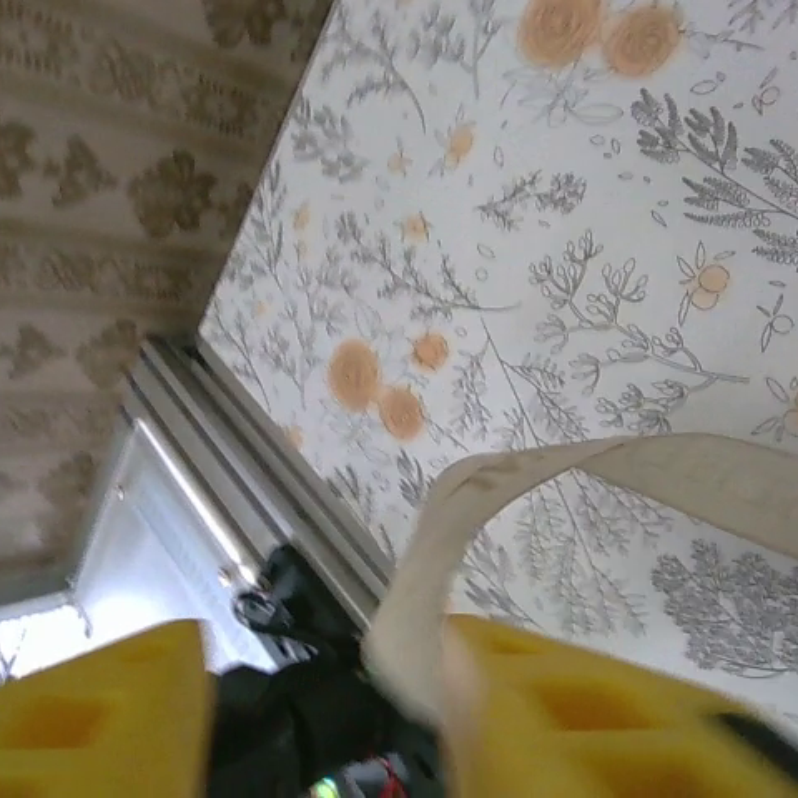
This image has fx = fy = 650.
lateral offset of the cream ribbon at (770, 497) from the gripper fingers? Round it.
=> About 7 inches to the right, I think.
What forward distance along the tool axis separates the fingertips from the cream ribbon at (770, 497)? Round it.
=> 5 inches more.
